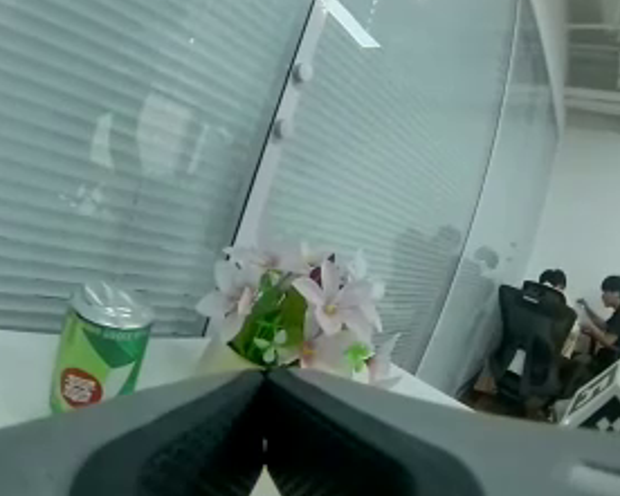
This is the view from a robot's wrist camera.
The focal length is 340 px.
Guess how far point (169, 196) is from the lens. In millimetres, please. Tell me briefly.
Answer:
Point (169, 196) lies at roughly 420 mm from the camera.
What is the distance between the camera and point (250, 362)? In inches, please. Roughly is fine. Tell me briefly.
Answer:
From the lens, point (250, 362) is about 11 in away.
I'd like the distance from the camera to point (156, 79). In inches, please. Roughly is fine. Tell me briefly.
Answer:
Along the camera's viewing axis, point (156, 79) is 14 in out.
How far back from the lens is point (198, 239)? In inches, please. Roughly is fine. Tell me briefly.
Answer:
The camera is separated from point (198, 239) by 19 in.
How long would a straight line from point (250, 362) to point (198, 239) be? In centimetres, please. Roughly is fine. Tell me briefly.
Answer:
Point (198, 239) lies at a distance from point (250, 362) of about 25 cm.
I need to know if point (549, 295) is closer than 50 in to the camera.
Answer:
No
